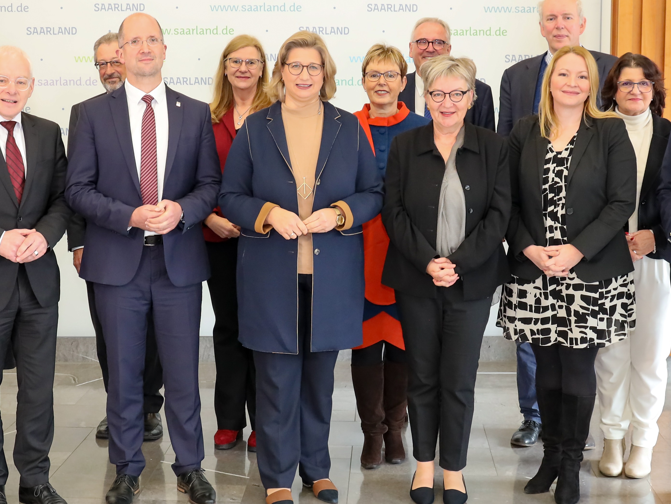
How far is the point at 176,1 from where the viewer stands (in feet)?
19.9

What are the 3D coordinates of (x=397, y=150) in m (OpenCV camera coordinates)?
(0.24, -0.39, 3.78)

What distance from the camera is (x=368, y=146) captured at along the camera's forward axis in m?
3.80

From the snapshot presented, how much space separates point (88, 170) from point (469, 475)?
2.03 m

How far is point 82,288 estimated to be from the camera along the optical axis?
249 inches

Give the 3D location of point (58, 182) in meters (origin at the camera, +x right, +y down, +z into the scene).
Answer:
(-1.08, -0.27, 3.78)

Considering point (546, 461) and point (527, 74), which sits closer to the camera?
point (546, 461)

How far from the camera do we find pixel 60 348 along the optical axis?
636 cm

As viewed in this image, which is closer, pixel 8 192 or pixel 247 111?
pixel 8 192

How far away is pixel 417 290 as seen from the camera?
12.2 feet

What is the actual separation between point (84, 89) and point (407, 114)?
274 cm

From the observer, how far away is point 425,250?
11.9ft

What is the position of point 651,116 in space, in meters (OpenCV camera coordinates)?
(1.32, -0.57, 4.10)

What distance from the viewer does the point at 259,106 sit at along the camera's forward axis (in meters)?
4.21

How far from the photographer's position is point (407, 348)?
379 centimetres

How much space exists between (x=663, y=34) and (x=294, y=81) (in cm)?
324

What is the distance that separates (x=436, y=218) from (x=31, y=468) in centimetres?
183

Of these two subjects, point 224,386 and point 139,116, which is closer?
point 139,116

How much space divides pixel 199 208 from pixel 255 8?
2.75 m

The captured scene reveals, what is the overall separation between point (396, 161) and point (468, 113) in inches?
40.1

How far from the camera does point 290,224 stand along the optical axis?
355 centimetres
